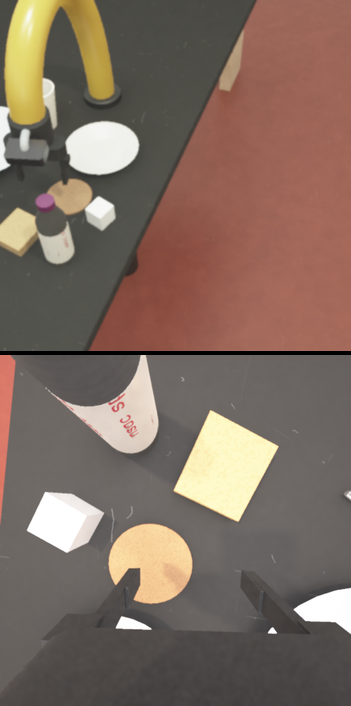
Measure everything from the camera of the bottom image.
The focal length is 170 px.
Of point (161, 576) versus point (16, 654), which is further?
point (16, 654)

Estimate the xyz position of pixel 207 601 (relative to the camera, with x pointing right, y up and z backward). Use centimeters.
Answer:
(3.8, -8.5, -20.5)

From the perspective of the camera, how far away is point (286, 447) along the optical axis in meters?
0.176

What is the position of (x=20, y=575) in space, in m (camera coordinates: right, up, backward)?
(-0.178, -0.051, -0.197)

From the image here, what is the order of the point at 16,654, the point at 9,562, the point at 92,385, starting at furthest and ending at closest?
the point at 16,654 → the point at 9,562 → the point at 92,385

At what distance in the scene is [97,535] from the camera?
0.624ft

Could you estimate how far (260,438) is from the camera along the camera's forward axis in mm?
155

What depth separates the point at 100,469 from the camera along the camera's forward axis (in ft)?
0.586

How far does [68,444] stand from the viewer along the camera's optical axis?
0.572 feet

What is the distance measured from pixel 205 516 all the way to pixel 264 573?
0.096 m

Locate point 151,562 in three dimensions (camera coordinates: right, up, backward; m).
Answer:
(-0.027, -0.035, -0.192)

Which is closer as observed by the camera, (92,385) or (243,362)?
(92,385)

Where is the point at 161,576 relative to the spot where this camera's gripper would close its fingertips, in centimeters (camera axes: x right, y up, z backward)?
(-2.7, -1.5, -5.9)

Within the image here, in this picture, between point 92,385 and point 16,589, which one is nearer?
point 92,385

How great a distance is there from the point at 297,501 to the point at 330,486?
0.122 ft

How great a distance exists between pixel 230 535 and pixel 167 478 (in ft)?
0.303

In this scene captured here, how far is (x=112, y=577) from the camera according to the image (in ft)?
0.638

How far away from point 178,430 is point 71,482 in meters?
0.123

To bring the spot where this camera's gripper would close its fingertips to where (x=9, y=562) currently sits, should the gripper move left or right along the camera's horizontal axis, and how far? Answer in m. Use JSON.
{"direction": "left", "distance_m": 0.200}

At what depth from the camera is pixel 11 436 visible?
17.3 centimetres

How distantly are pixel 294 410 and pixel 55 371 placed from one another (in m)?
0.203

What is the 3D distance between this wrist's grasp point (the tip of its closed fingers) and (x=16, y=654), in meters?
0.255

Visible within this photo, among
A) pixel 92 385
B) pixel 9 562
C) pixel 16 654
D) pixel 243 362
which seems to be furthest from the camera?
pixel 16 654

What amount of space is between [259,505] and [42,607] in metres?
0.276

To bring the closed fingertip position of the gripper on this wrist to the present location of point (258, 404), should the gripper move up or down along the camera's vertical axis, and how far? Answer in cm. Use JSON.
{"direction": "up", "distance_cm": 16.1}

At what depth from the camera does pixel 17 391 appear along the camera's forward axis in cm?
16.6

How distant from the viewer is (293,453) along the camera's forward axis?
177mm
